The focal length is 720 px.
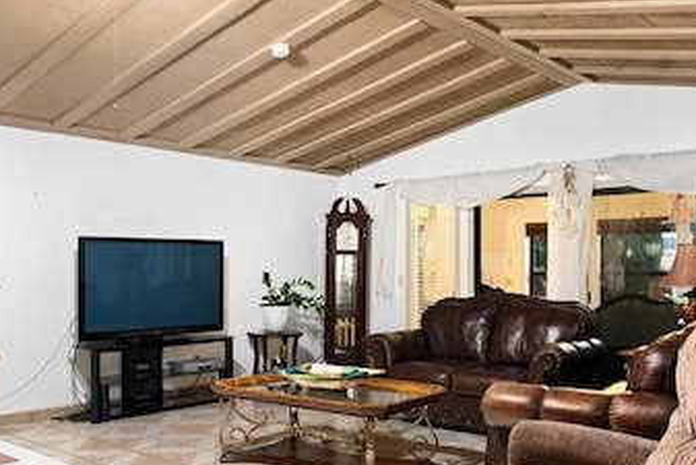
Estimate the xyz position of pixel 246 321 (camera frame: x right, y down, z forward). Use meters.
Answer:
(-1.03, 0.92, 7.40)

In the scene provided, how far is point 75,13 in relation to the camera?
14.4 feet

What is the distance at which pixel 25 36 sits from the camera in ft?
15.0

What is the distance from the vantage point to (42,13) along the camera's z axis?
14.2 feet

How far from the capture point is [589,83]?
6489 millimetres

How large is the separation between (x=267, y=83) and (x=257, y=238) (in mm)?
2176

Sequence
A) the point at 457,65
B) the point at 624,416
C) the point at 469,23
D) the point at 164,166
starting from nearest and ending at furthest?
the point at 624,416, the point at 469,23, the point at 457,65, the point at 164,166

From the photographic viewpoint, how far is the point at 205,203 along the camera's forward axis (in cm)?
712

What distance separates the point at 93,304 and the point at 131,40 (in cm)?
229

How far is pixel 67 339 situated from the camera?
240 inches

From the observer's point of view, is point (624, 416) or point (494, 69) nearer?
point (624, 416)

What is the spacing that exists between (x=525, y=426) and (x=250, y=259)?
513 centimetres

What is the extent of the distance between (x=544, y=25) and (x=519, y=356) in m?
2.46

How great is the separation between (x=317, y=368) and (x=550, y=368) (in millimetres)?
1541

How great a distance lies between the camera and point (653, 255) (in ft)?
20.4

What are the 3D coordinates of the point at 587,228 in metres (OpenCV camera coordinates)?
(2.12, -0.03, 6.33)

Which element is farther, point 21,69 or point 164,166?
point 164,166

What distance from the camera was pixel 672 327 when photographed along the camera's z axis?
5.98 m

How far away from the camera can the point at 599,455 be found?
249cm

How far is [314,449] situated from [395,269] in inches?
125

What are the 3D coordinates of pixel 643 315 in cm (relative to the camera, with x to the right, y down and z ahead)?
(257, 72, 616)

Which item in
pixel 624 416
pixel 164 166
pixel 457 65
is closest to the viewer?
pixel 624 416

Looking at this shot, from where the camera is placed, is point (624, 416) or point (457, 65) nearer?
point (624, 416)
